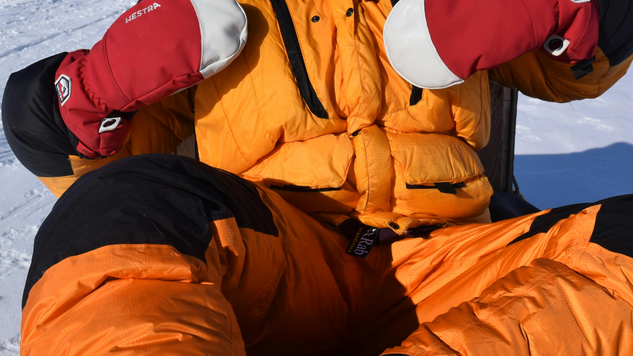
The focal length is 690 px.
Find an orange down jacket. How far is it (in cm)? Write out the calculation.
Position in the image: (354, 114)
Edges: (40, 178), (628, 65)
Apparent size = sqrt((628 - 40)^2 + (178 - 65)^2) = 599 px
Actual size: about 80.4 cm
Distance from the camera = focal length * actual size / apparent size = 690 * 80.4 / 599 = 92.6 cm
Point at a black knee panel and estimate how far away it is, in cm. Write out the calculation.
Position in the image: (145, 209)
Edges: (35, 234), (257, 189)
Apparent size = sqrt((257 - 35)^2 + (234 - 189)^2) = 227 px
Actual size: about 22.6 cm
Distance from the camera = focal length * actual size / apparent size = 690 * 22.6 / 227 = 68.7 cm
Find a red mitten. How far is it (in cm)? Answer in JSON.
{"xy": [491, 20], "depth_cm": 86.8}
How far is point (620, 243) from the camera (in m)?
0.731
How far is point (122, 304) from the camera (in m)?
0.615
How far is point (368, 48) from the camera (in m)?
0.943
